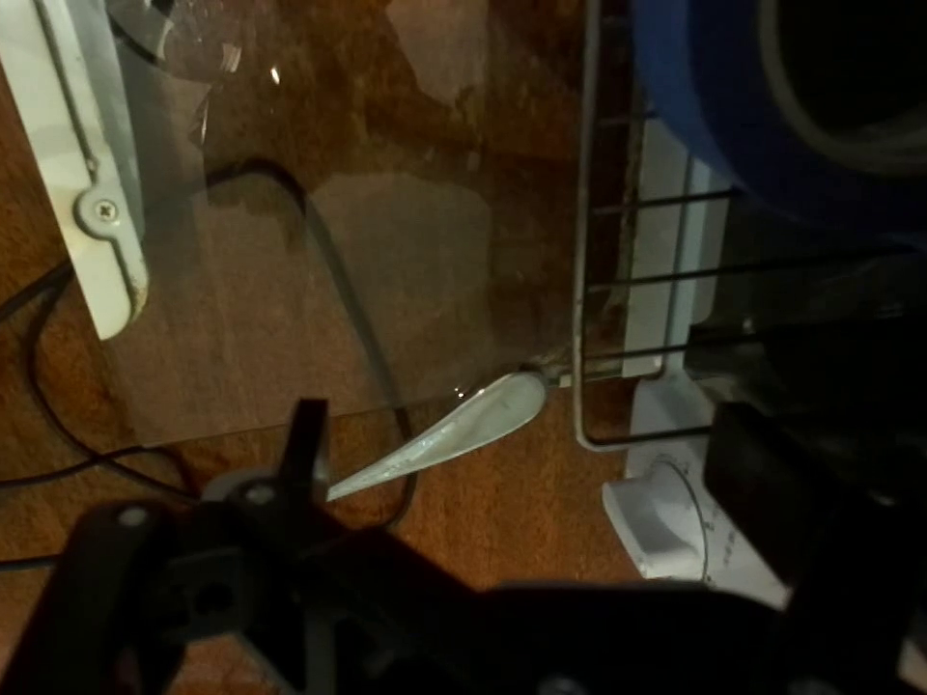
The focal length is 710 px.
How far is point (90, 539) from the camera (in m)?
0.102
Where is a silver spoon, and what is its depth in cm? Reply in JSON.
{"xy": [454, 435], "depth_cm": 26.9}
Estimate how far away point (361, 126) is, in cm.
22.0
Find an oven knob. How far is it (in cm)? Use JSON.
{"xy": [658, 522], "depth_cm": 24.9}
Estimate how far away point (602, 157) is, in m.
0.228
